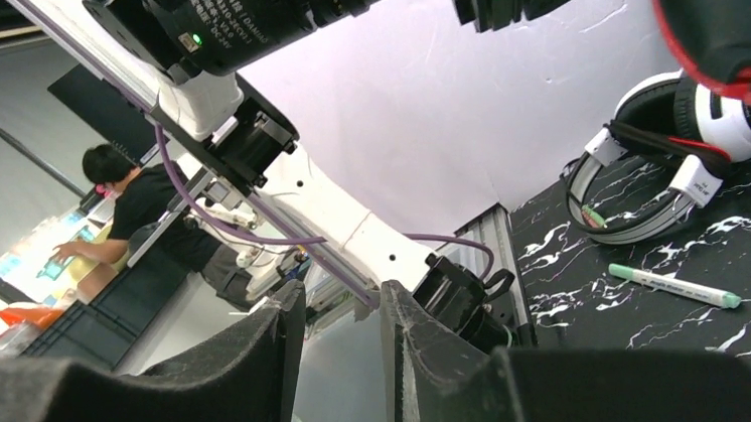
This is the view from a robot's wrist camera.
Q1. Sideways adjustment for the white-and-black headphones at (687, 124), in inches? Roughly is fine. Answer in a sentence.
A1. The lateral offset of the white-and-black headphones at (687, 124) from the gripper fingertips is 13 inches to the right.

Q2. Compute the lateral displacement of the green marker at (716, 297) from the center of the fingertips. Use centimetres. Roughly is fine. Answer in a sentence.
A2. The left/right displacement of the green marker at (716, 297) relative to the tool tip is 30 centimetres to the right.

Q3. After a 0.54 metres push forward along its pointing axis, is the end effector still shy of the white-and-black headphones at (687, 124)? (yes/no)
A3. no

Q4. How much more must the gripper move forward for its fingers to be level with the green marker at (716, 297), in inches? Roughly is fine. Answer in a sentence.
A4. Projected onto the approach axis, the distance from the fingertips to the green marker at (716, 297) comes to 4 inches.

